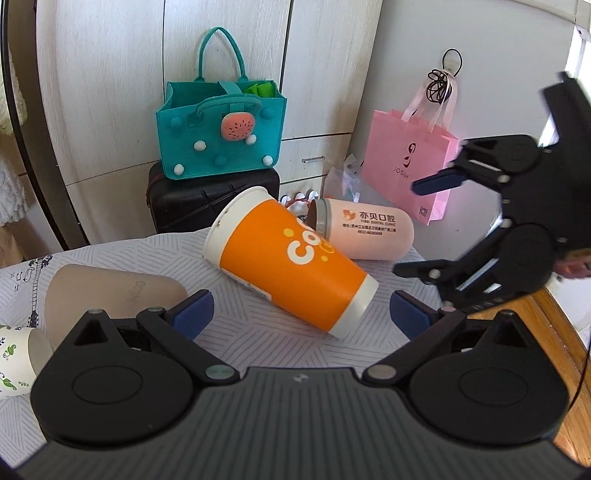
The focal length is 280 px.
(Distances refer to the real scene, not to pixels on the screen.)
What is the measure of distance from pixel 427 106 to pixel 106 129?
89.8 cm

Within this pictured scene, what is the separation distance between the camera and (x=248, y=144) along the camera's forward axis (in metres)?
0.633

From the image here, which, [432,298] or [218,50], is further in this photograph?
[218,50]

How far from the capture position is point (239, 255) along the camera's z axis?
0.213 metres

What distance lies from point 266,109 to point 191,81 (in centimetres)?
20.9

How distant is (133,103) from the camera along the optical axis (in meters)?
0.576

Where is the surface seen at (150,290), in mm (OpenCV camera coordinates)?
(-97, 40, 157)

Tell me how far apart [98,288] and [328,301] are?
16.6cm

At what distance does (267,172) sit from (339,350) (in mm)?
580

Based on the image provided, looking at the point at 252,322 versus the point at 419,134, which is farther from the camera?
the point at 419,134

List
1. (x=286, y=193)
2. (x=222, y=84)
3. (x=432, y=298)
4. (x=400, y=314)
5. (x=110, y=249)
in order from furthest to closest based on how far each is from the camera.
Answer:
(x=286, y=193)
(x=222, y=84)
(x=432, y=298)
(x=110, y=249)
(x=400, y=314)

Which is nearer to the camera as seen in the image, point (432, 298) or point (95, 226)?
point (432, 298)

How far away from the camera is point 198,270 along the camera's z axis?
25.9 cm

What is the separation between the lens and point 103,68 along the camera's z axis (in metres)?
0.466

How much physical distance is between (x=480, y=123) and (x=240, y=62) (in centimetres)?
64.8

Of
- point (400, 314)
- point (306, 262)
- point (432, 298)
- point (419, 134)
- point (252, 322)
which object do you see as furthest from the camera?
point (419, 134)

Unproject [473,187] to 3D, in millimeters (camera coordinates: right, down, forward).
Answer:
(469, -113, 636)

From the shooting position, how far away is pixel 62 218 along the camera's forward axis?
716 mm

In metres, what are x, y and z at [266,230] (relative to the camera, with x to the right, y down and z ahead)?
(-0.026, 0.001, 0.215)

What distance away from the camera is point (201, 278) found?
0.829 feet

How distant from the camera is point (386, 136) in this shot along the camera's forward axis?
0.792m

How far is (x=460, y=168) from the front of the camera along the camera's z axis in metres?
0.207

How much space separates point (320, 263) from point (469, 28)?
0.782 meters
